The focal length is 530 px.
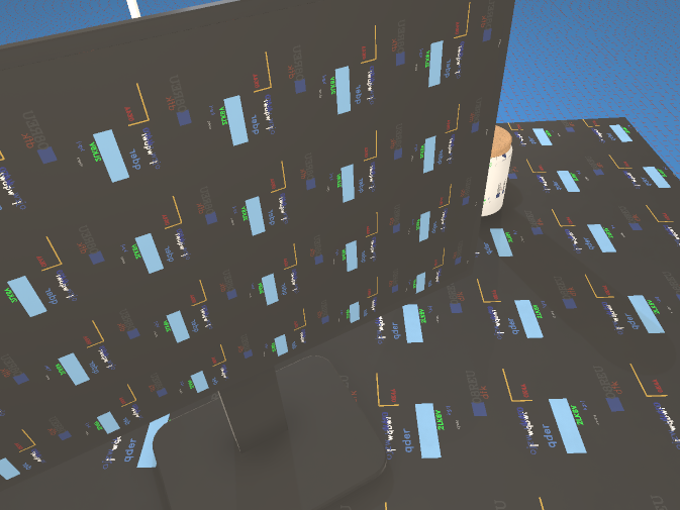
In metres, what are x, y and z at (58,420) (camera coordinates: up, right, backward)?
(-0.125, -0.212, -0.402)

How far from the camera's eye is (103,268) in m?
0.34

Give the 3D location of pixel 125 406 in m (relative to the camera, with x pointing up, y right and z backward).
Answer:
(-0.121, -0.172, -0.428)

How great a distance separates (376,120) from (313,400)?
0.36 meters

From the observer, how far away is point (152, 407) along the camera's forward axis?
0.44 m

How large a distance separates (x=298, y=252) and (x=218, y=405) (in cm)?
28.2

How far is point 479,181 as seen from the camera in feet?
1.56

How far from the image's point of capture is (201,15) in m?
0.28

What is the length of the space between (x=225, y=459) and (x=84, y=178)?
37.1cm

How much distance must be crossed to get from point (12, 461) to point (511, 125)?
3.236 feet

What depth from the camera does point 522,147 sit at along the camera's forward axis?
1.00 metres

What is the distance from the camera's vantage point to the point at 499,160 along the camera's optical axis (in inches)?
30.73

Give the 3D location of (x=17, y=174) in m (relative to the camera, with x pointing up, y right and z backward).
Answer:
(0.044, -0.173, -0.284)

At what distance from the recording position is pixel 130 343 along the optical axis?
1.287ft

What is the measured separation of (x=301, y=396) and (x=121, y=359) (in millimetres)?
264

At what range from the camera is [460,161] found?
1.471 ft

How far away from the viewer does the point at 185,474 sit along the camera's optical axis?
556 mm

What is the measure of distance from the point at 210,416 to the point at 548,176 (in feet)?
2.27
